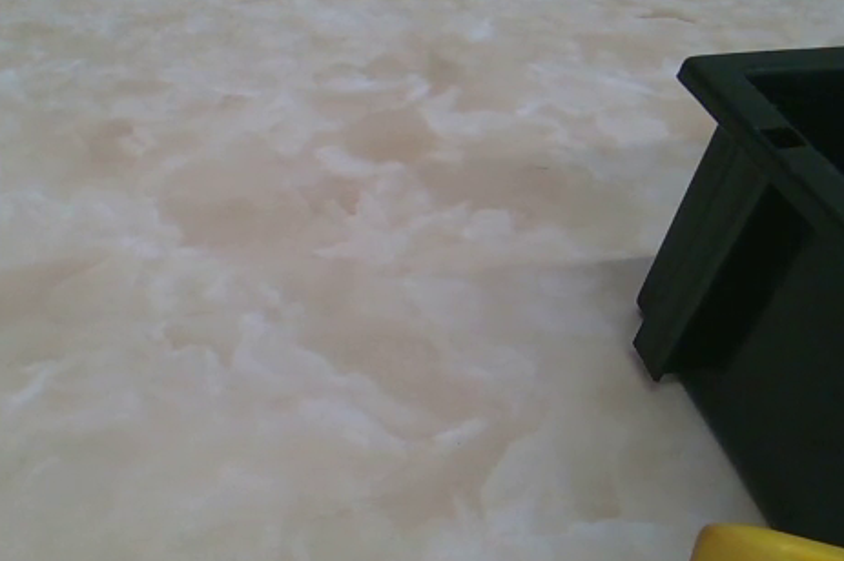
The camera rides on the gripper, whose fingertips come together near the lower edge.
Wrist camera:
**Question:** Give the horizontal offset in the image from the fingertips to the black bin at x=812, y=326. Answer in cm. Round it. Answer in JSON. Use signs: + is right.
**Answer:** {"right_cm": 10}

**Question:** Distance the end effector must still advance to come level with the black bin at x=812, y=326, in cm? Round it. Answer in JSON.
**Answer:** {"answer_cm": 6}

